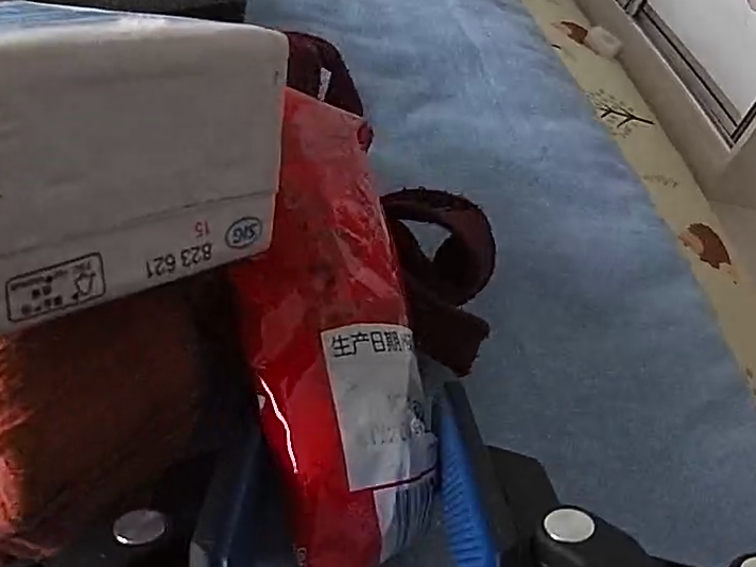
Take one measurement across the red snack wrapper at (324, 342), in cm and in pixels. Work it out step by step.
True size: about 3.0 cm
Edge pixels: (245, 357), (408, 328)
Size in the image = sqrt((408 - 245)^2 + (357 - 328)^2) = 166 px
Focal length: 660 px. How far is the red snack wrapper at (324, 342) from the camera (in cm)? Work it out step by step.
Depth = focal length * true size / size in the image = 660 * 3.0 / 166 = 11.9 cm
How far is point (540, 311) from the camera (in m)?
0.184
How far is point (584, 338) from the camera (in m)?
0.181
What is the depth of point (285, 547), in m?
0.114
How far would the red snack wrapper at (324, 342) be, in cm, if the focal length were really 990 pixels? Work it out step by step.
Depth = focal length * true size / size in the image = 990 * 3.0 / 166 = 17.9 cm
